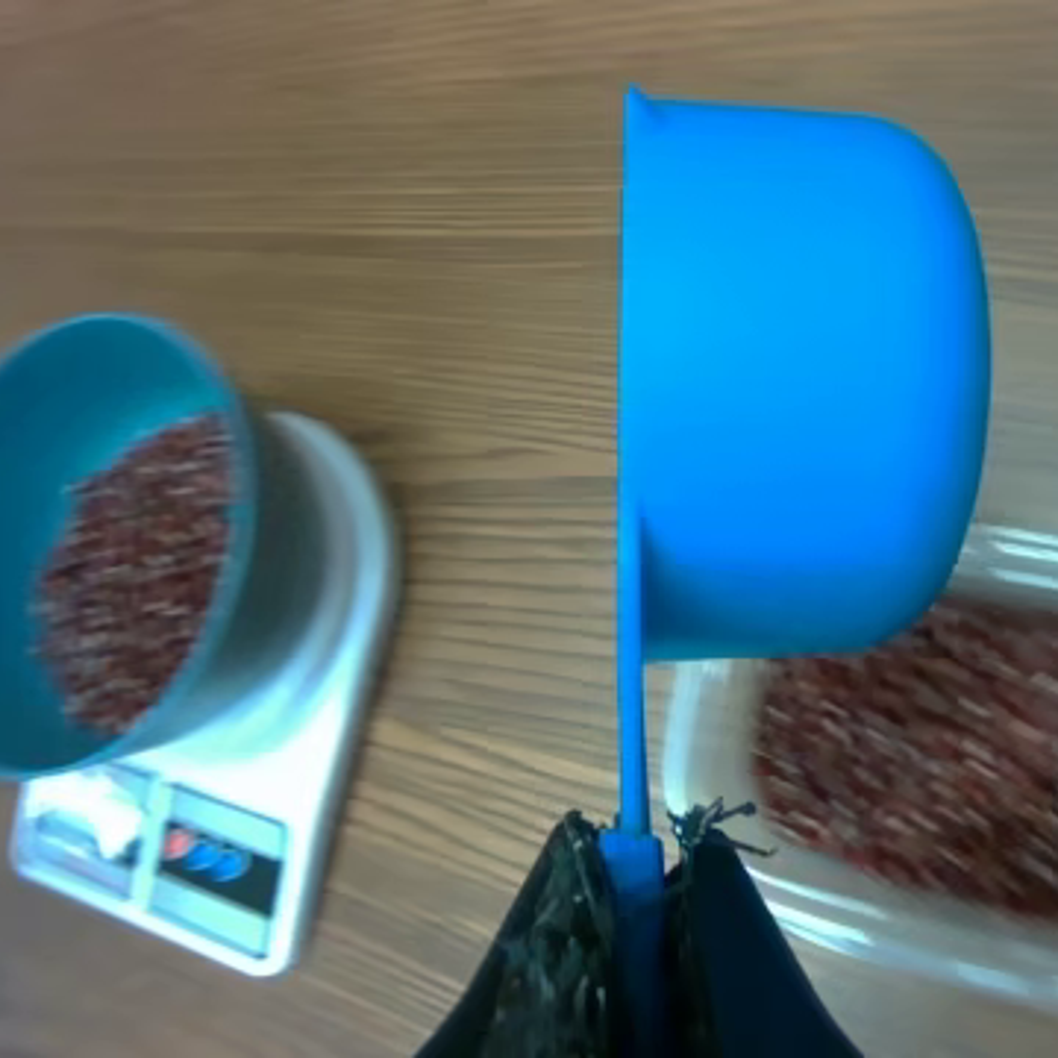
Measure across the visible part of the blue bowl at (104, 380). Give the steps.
True span ≈ 16.8 cm
Edge pixels: (53, 770), (104, 315)
Apparent span = sqrt((104 - 53)^2 + (770 - 315)^2) = 458 px
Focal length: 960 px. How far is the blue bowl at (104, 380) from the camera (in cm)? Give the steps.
Depth = focal length * true span / apparent span = 960 * 16.8 / 458 = 35.2 cm
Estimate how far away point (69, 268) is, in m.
0.519
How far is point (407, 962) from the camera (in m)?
0.370
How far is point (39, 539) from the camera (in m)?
0.399
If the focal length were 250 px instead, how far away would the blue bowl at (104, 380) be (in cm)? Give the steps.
Depth = focal length * true span / apparent span = 250 * 16.8 / 458 = 9.2 cm
